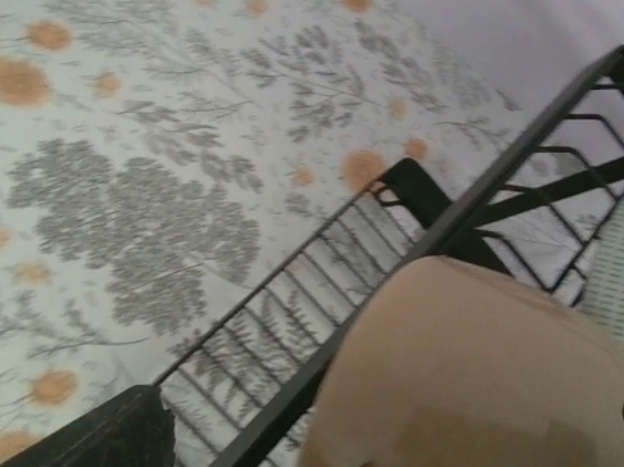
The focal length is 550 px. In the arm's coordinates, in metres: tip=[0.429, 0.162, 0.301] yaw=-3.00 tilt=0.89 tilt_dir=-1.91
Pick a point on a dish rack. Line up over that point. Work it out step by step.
Dish rack: at (242, 380)
Going straight down, the gripper lands at: (385, 413)
Offset right in the picture ≈ 0.040 m (as if seen from straight overhead; perspective puts the point's pixel left of the landing spot)
Offset up in the picture ≈ 0.014 m
Picture right, in the arm's axes = (cos(yaw), sin(yaw)) = (cos(-3.00), sin(-3.00)) = (-0.990, -0.141)
Picture up, in the arm's axes = (-sin(yaw), cos(yaw)) = (0.141, -0.990)
Move = offset right × picture right + offset up × picture up = 0.040 × (-0.990, -0.141) + 0.014 × (0.141, -0.990) = (-0.038, -0.019) m
New position = tip + move = (0.429, 0.162) + (-0.038, -0.019) = (0.391, 0.143) m
Length of the move = √((-0.038)² + (-0.019)²) = 0.042 m
Lined up to begin with (within 0.02 m)? 0.042 ≥ 0.02, so no
